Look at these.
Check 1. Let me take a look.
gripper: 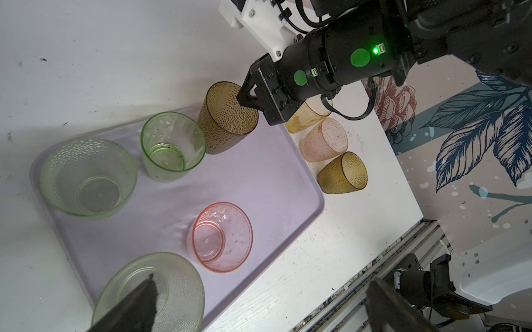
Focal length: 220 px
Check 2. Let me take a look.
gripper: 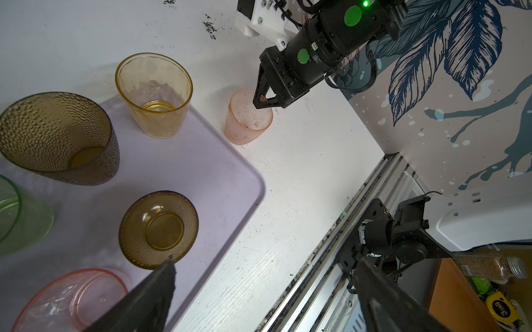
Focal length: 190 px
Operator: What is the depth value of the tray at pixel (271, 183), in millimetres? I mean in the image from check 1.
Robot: 406mm.
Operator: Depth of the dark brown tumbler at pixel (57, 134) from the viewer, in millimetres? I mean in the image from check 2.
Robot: 211mm.
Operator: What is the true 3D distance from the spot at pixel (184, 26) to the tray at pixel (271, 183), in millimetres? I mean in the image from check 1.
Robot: 337mm.
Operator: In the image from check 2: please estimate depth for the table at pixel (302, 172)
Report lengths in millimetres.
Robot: 401mm.
